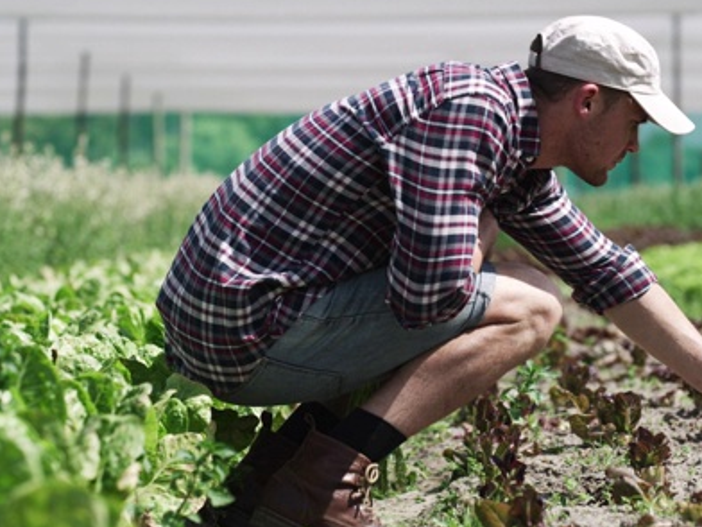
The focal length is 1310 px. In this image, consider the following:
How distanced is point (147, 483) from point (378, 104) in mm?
1008

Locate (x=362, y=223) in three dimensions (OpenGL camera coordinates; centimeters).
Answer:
(3, 10, -314)

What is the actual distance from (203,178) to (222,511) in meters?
14.2

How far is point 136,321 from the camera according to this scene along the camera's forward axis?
163 inches

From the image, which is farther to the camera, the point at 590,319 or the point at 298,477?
the point at 590,319

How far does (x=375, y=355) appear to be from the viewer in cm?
313

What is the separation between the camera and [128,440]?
2.54 m

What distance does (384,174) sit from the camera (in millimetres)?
3050

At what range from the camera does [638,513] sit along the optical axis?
3.02 m

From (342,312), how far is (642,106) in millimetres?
854

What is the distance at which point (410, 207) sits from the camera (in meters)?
2.90

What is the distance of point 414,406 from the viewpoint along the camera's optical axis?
3124 mm

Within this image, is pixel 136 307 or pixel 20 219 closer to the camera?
pixel 136 307

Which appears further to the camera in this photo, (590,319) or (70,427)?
(590,319)

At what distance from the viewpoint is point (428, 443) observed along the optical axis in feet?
14.8

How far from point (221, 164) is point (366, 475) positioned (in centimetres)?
3947

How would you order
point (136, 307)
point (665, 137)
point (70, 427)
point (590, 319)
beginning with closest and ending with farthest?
point (70, 427)
point (136, 307)
point (590, 319)
point (665, 137)

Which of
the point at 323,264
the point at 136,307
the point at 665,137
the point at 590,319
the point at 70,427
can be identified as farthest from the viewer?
the point at 665,137

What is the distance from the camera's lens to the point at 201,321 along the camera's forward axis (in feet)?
10.2

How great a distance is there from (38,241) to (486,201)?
7.08 m

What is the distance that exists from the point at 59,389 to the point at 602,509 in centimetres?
131

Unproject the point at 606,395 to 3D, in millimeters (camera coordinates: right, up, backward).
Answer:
(814, -420, -4183)

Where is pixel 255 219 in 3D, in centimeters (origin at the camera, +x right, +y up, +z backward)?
(-23, 10, -310)
